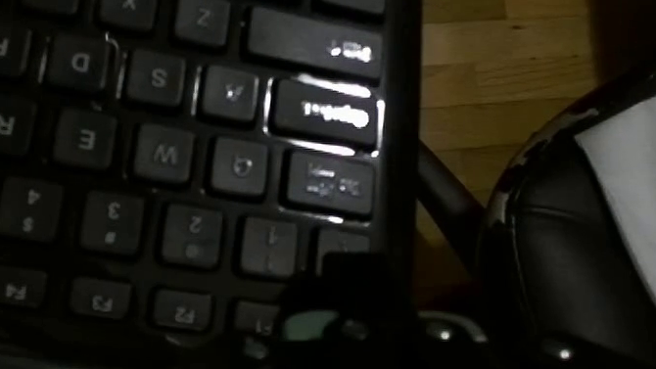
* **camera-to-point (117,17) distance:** 7.0 inches
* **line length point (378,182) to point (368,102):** 0.9 inches
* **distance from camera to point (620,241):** 22.6 inches
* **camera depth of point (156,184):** 6.7 inches
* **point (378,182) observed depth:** 7.5 inches
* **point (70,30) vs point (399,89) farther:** Point (399,89)
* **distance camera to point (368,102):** 7.7 inches
